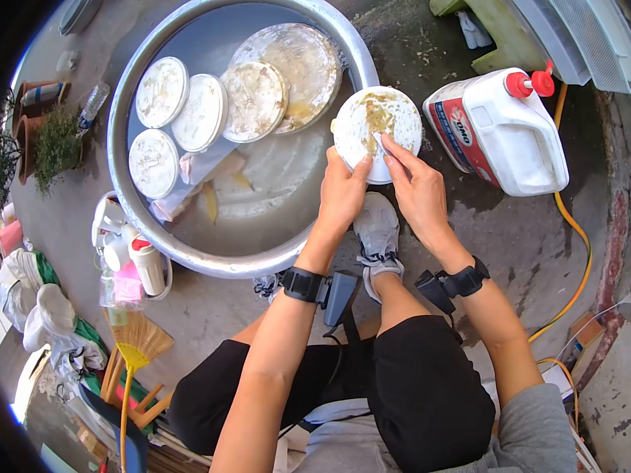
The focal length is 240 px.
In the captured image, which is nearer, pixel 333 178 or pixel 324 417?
pixel 333 178

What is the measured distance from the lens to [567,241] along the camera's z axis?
1.584ft

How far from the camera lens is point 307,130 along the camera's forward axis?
0.440 meters

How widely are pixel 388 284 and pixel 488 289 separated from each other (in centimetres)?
18.9

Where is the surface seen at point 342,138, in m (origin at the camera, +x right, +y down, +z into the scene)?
(0.034, -0.134, 0.312)

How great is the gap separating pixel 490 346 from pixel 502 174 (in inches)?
9.95

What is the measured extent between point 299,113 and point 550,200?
27.83 inches

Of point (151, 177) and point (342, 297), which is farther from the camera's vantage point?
point (151, 177)

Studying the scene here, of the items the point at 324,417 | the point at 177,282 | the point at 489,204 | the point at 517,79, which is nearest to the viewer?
the point at 517,79

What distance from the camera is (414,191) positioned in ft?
0.908

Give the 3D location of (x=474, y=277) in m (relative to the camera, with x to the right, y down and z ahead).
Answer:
(0.197, 0.051, 0.252)

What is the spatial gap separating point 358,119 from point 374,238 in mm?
248

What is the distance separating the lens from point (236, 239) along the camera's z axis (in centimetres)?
58.9

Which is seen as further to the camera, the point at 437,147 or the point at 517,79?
the point at 437,147

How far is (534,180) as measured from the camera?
0.224 metres

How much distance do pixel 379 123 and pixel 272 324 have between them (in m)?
0.304

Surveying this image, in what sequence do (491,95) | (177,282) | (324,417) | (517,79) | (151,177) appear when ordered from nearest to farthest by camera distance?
(517,79)
(491,95)
(324,417)
(151,177)
(177,282)

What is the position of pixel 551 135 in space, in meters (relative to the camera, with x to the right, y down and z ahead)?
(0.269, -0.124, 0.161)

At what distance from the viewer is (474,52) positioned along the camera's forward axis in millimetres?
331

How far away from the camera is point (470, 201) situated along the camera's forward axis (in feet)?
1.617

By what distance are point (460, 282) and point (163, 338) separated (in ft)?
3.452

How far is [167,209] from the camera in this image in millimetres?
445

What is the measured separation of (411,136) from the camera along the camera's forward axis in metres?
0.330
